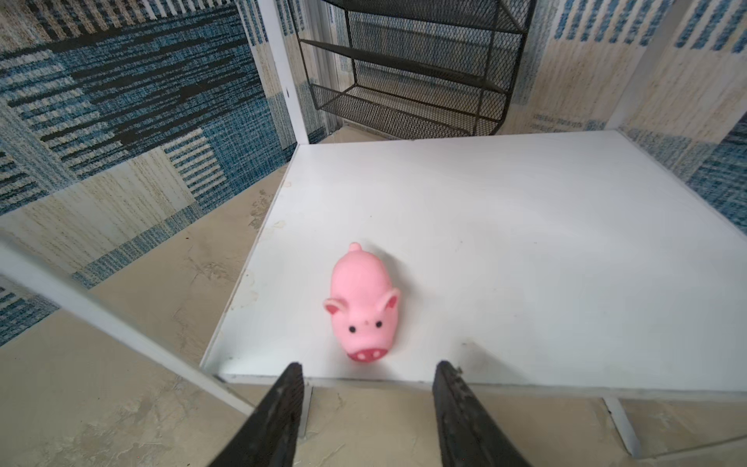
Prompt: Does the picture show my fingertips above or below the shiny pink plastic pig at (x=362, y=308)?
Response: In the picture, the fingertips are below the shiny pink plastic pig at (x=362, y=308).

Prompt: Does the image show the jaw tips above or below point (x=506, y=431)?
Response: In the image, the jaw tips are above point (x=506, y=431).

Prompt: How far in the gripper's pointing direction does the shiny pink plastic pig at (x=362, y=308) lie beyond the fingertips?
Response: 2.5 cm in the pointing direction.

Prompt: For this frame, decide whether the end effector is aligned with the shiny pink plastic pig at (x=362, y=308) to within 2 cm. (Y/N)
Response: Y

